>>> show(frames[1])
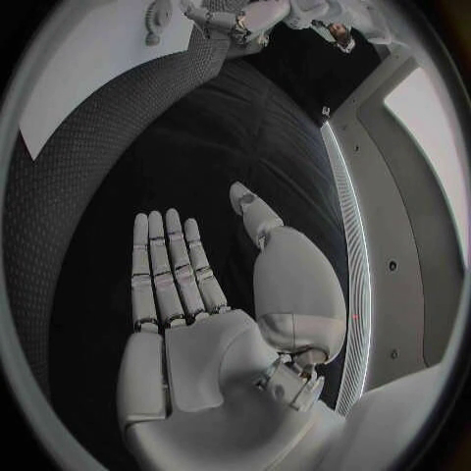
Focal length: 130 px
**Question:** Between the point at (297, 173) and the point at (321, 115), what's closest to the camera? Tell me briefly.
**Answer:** The point at (297, 173), by the look of it.

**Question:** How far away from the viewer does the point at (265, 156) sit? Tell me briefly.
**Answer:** The depth is 0.869 m.

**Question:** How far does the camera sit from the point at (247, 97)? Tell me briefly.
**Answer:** Somewhere near 1.063 m.

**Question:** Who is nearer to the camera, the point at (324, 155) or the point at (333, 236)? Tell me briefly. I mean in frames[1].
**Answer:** the point at (333, 236)

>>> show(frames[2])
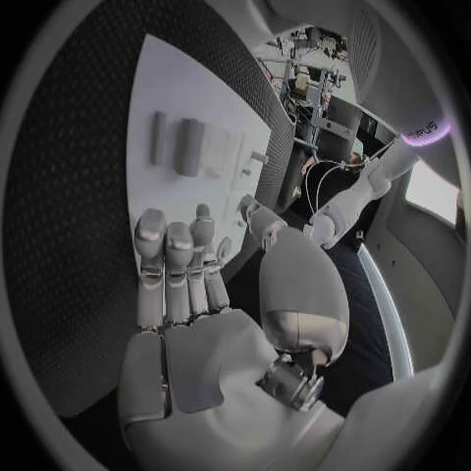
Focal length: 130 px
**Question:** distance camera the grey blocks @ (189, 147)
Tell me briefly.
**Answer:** That's 0.145 m.

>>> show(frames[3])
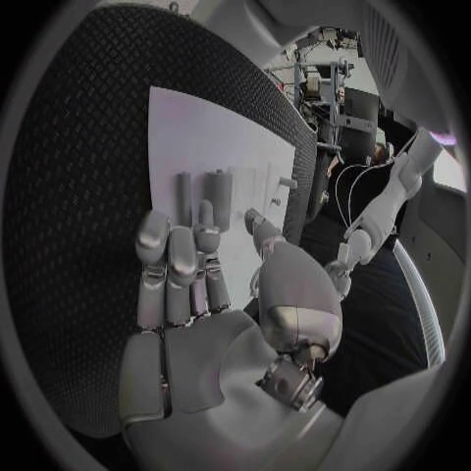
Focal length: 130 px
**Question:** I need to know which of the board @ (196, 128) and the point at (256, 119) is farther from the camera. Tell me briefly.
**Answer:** Probably the point at (256, 119).

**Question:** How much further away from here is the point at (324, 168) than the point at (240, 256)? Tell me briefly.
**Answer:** Around 0.930 m, I think.

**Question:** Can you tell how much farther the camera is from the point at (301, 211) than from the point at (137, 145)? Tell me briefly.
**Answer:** About 0.511 m further away.

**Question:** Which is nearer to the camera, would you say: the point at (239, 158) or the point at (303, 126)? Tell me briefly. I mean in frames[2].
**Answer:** The point at (239, 158) is nearer the lens.

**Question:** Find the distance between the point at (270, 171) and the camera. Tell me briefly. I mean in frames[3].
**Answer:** The camera is 0.265 m from the point at (270, 171).

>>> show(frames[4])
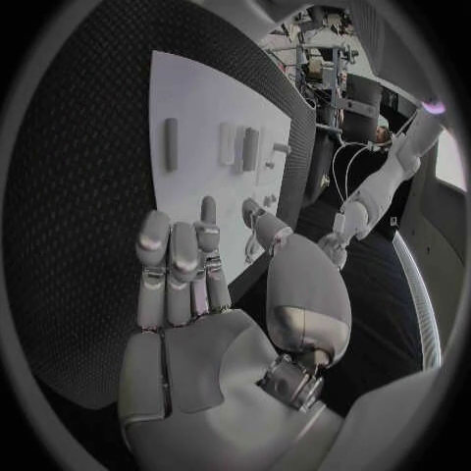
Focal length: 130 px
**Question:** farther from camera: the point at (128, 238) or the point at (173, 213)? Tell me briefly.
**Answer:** The more distant is the point at (173, 213).

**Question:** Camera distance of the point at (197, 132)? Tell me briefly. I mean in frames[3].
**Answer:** About 0.133 m.

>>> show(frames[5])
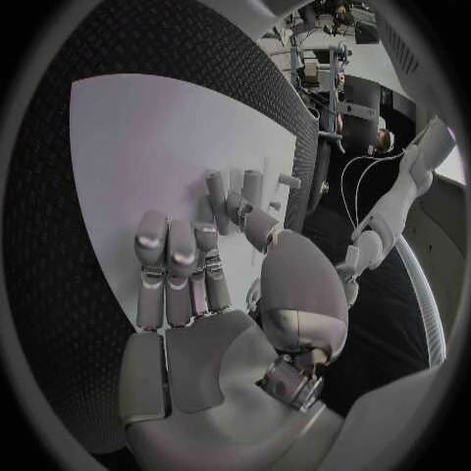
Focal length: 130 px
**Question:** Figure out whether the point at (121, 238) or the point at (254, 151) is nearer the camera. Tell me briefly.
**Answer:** Looks like the point at (121, 238).

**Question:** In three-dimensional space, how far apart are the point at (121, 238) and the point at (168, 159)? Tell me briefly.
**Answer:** About 0.064 m.

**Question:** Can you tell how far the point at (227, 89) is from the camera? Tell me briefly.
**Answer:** 0.112 m or so.

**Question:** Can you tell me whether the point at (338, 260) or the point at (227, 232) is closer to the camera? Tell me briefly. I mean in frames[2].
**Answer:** The nearer one is the point at (227, 232).

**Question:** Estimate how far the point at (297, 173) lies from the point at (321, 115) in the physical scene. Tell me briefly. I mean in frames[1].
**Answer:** 2.398 m or so.

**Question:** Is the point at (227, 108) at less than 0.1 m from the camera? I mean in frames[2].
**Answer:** nope

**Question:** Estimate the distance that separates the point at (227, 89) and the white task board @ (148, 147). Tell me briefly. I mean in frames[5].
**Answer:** roughly 0.102 m

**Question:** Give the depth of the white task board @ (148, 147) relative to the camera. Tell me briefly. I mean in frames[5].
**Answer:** Its depth is about 0.080 m.

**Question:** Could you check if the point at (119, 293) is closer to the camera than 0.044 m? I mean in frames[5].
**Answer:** nope

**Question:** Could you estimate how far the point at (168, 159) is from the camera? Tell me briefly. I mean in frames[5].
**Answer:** Roughly 0.095 m.

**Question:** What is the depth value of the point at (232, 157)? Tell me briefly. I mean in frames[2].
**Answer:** I'd say 0.261 m.

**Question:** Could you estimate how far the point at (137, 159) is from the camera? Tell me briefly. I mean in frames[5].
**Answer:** It's about 0.076 m away.

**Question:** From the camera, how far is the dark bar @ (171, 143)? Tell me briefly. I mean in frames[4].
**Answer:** 0.127 m.

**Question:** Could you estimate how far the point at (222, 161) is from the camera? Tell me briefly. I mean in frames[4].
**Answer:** Somewhere near 0.208 m.

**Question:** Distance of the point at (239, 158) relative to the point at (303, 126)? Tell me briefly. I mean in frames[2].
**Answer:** Roughly 1.309 m.

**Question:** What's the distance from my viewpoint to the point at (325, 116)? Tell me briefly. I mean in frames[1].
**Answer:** It's roughly 2.004 m from the lens.

